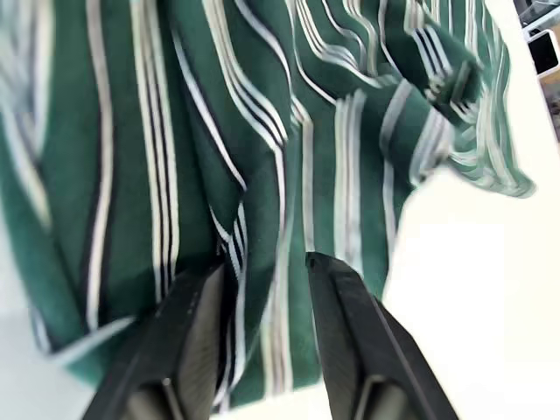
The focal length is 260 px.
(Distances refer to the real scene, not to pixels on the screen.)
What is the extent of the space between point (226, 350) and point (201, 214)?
0.044 meters

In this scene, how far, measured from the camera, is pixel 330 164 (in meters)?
0.128

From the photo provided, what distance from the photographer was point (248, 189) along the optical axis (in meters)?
0.089

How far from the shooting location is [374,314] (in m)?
0.063

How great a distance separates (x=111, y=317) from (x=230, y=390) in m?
0.044

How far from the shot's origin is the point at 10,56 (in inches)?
2.94

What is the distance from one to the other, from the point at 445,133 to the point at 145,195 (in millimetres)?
149

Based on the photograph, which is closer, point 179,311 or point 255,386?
point 179,311

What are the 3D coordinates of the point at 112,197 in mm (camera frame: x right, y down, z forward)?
(-49, -9, 78)

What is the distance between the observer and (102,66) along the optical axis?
0.085 metres

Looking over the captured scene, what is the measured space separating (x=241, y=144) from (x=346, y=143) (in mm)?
65

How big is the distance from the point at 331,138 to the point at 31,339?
5.29 inches

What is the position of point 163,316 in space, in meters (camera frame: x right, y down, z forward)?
(-0.027, 0.020, 0.062)

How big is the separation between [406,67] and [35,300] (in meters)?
0.213

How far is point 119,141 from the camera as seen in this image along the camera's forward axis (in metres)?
0.081

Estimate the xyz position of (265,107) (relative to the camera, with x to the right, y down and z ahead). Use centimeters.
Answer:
(-0.4, -4.3, 9.3)

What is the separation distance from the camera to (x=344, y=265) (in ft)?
0.262

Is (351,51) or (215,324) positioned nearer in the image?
(215,324)

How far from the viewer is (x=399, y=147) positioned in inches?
5.47

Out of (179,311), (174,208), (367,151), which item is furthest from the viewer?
(367,151)

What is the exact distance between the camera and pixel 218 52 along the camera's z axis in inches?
3.51

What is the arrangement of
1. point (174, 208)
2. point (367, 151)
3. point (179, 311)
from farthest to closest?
point (367, 151) > point (174, 208) > point (179, 311)

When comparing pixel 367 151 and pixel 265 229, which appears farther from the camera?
pixel 367 151
